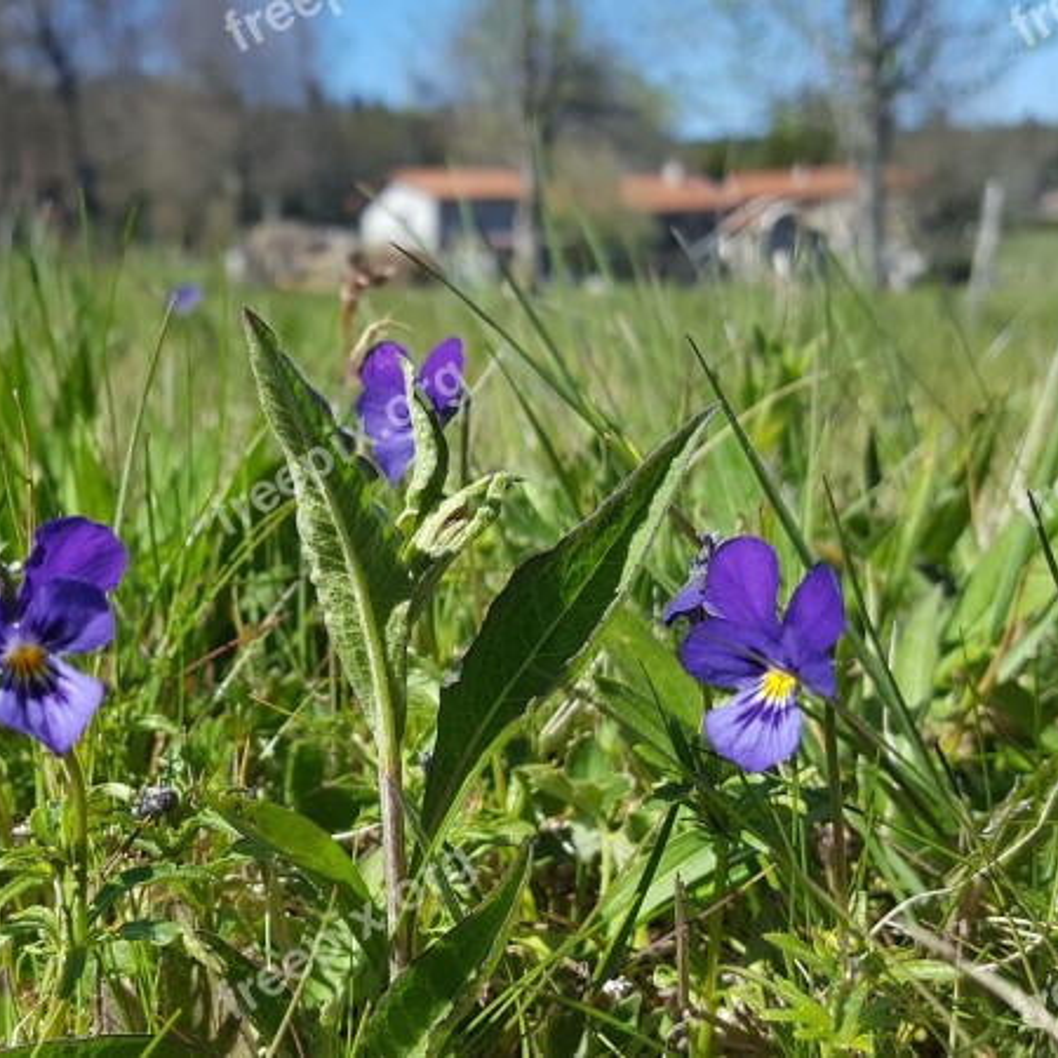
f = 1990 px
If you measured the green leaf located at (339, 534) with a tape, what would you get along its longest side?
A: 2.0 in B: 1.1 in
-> A
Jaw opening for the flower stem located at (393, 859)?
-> 0.1 in
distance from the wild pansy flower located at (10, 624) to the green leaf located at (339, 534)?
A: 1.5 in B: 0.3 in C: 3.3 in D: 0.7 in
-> A
